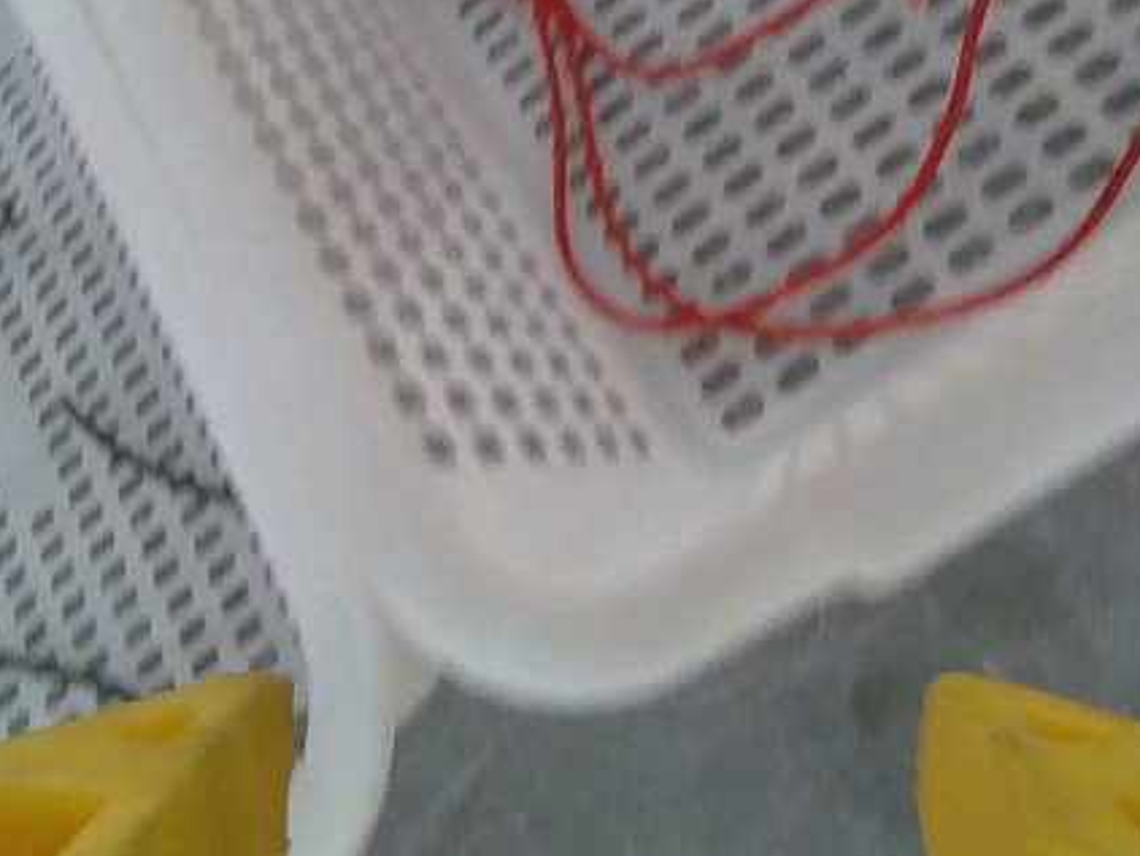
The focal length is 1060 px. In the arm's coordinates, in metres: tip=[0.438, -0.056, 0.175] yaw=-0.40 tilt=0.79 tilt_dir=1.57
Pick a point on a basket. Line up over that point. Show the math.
Basket: pixel (541, 595)
Going straight down, the gripper lands at: (862, 657)
Gap right in the picture ≈ -0.031 m
Gap up in the picture ≈ 0.012 m
Picture right, in the arm's axes = (cos(yaw), sin(yaw)) = (cos(-0.40), sin(-0.40)) = (0.921, -0.389)
Picture up, in the arm's axes = (-sin(yaw), cos(yaw)) = (0.389, 0.921)
Move = gap right × picture right + gap up × picture up = -0.031 × (0.921, -0.389) + 0.012 × (0.389, 0.921) = (-0.024, 0.023) m
New position = tip + move = (0.438, -0.056) + (-0.024, 0.023) = (0.414, -0.033) m
Length of the move = √((-0.024)² + 0.023²) = 0.033 m
Lined up already (within 0.02 m)? 0.033 ≥ 0.02, so no
